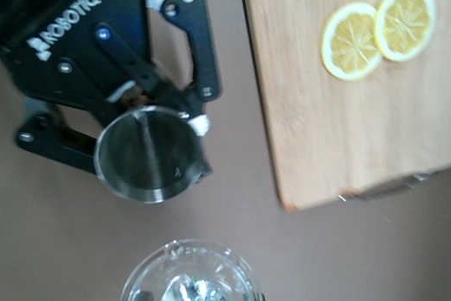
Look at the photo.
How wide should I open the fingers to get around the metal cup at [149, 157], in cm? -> around 5.2 cm
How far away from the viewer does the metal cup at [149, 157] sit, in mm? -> around 173 mm
